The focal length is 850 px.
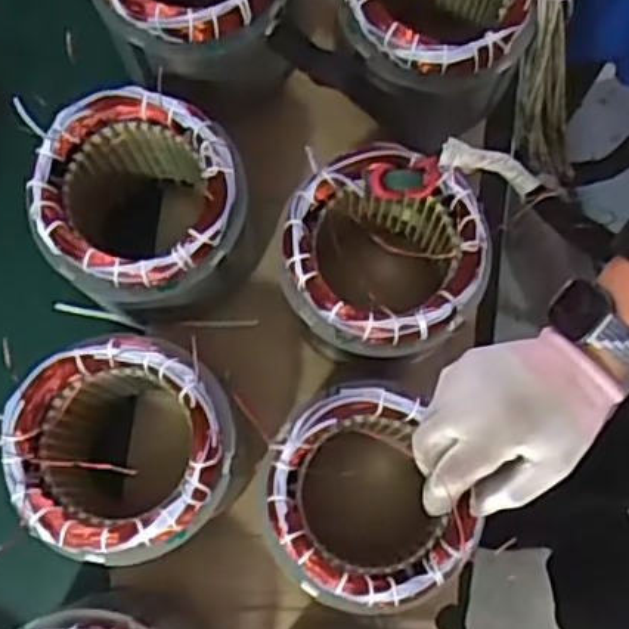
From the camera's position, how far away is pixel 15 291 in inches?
29.48

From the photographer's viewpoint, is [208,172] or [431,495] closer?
[431,495]

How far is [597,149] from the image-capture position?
1515mm

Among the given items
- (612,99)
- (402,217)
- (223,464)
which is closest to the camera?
(223,464)

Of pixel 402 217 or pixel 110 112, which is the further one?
pixel 402 217

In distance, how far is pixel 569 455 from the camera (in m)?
0.52

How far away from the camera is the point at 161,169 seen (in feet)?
2.35

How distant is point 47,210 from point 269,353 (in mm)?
229

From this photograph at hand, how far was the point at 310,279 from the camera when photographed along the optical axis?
58.4 centimetres

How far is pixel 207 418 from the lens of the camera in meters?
0.57

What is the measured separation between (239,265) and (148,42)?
198 mm

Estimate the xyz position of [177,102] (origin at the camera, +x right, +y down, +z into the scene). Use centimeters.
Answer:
(-9.8, -15.2, 61.4)

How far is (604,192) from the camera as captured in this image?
0.94m

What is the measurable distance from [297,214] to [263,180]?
17.0 cm

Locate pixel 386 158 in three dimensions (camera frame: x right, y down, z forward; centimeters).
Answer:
(5.1, -11.0, 59.5)

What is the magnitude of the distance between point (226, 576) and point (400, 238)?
1.049 ft

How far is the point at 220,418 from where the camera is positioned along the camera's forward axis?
587 millimetres

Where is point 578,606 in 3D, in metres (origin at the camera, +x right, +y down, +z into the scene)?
(0.285, 0.316, 0.900)

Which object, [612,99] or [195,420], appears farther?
[612,99]

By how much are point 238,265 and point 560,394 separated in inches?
12.84

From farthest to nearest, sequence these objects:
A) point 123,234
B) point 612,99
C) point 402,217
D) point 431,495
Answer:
point 612,99, point 123,234, point 402,217, point 431,495

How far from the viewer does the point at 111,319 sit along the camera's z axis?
747 mm

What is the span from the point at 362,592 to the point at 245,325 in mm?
283
